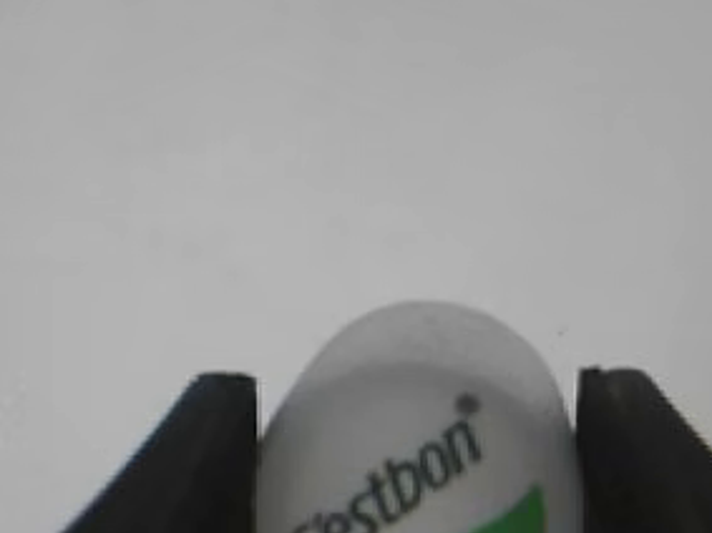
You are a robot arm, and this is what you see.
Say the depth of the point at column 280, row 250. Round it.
22 cm
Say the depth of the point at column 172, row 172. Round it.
22 cm
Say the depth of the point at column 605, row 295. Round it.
22 cm
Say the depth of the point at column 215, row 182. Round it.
22 cm
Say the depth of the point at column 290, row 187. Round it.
22 cm
